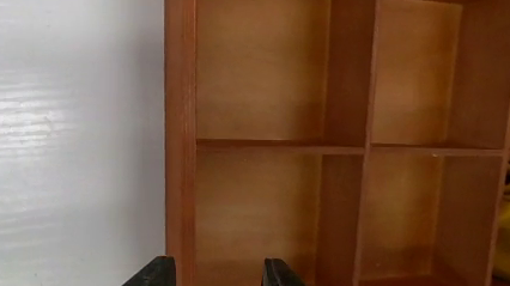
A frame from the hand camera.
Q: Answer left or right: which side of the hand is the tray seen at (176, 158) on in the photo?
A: Left.
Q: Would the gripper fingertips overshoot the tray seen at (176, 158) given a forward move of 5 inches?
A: Yes.
